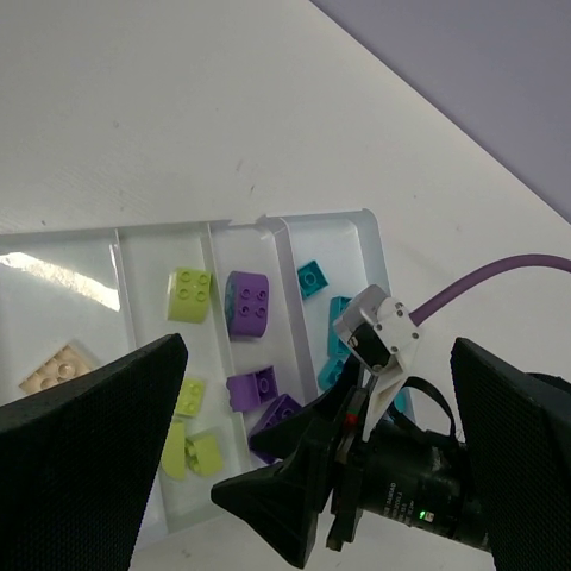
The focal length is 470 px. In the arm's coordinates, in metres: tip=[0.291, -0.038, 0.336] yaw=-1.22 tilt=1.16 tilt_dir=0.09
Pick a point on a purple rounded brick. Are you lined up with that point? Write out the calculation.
Purple rounded brick: at (245, 288)
Spot straight below the gripper: (151, 369)
Gap right in the picture ~ 0.071 m
Gap up in the picture ~ 0.077 m
Picture right, in the arm's axes = (cos(yaw), sin(yaw)) = (cos(-1.22), sin(-1.22)) = (0.344, -0.939)
Picture up, in the arm's axes = (-sin(yaw), cos(yaw)) = (0.939, 0.344)
Move = gap right * picture right + gap up * picture up = 0.071 * (0.344, -0.939) + 0.077 * (0.939, 0.344) = (0.097, -0.040) m
Target = tip + move = (0.291, -0.038) + (0.097, -0.040) = (0.388, -0.078) m
Length of the move = sqrt(0.097**2 + (-0.040)**2) = 0.105 m
Lined up (within 0.02 m)? 0.105 >= 0.02, so no
